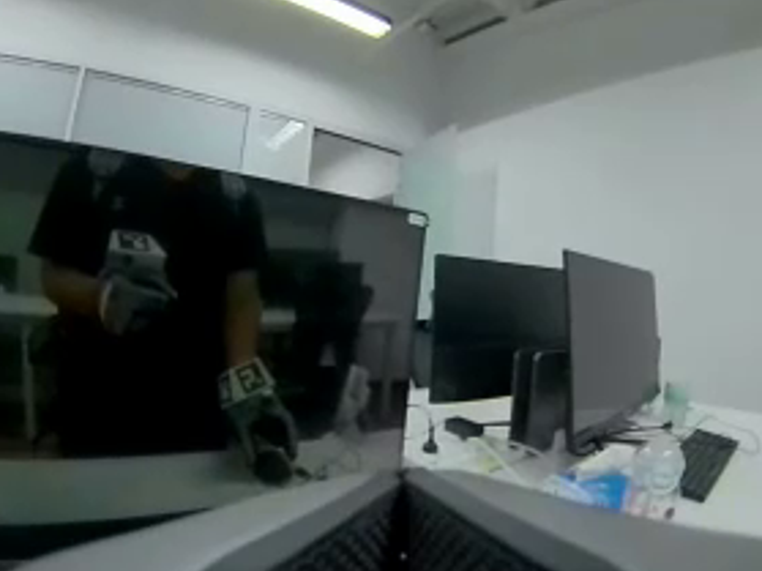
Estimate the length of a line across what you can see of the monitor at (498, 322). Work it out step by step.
True size ~ 35.1 cm
Opposite edges: (496, 396), (501, 263)
Apparent size = sqrt((501 - 496)**2 + (396 - 263)**2) = 133 px
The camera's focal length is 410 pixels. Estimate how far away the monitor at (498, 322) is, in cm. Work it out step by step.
Depth = focal length * true size / apparent size = 410 * 35.1 / 133 = 108.2 cm
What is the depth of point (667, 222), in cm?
201.3
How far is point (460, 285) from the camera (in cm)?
99.0
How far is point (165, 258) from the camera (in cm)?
30.9
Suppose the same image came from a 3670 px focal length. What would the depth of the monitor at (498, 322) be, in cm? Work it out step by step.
Depth = focal length * true size / apparent size = 3670 * 35.1 / 133 = 968.5 cm
